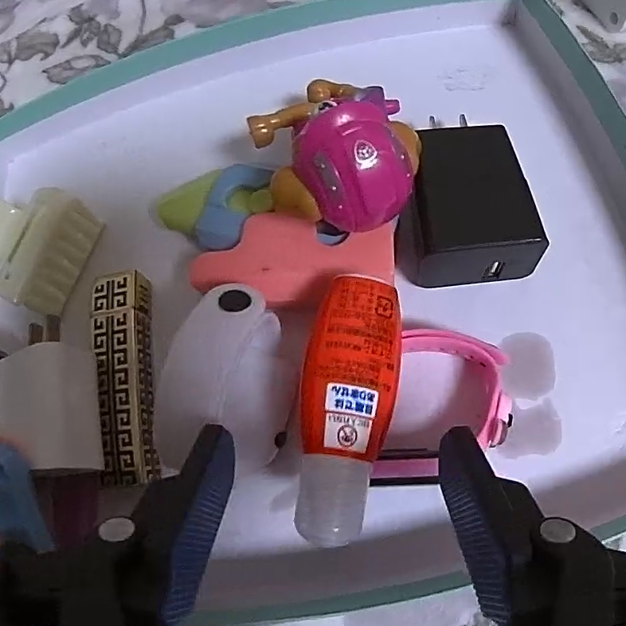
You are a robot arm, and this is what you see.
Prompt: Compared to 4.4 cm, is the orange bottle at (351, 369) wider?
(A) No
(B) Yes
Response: A

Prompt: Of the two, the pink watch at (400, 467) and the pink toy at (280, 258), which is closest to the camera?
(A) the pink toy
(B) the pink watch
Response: B

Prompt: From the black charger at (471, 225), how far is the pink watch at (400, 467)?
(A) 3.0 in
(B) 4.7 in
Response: A

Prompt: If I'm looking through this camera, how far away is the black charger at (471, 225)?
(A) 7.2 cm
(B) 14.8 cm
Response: B

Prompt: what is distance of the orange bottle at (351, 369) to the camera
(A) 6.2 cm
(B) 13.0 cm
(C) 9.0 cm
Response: B

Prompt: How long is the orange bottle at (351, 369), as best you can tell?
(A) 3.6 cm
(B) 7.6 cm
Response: B

